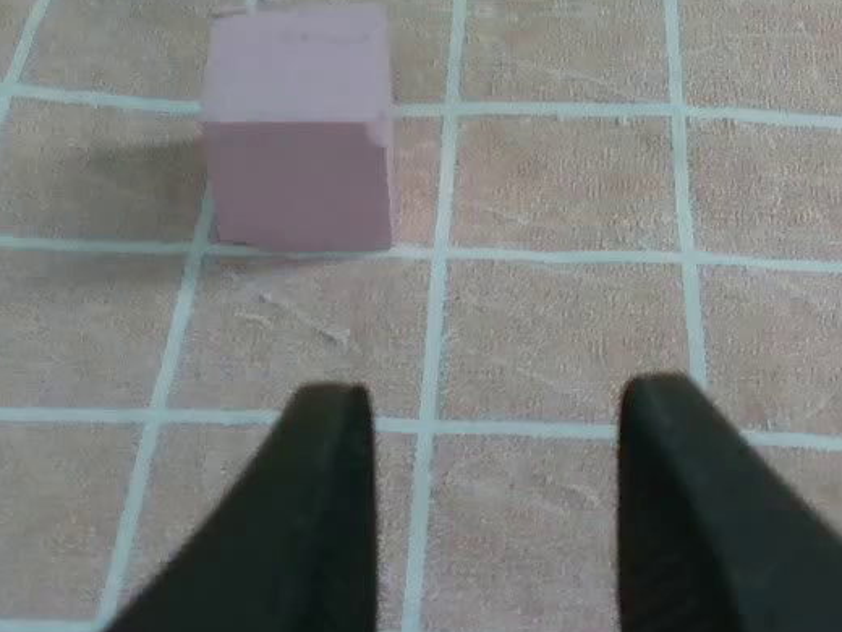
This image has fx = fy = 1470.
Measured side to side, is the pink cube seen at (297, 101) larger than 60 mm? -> No.
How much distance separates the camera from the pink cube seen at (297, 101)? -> Maybe 10.8 in.
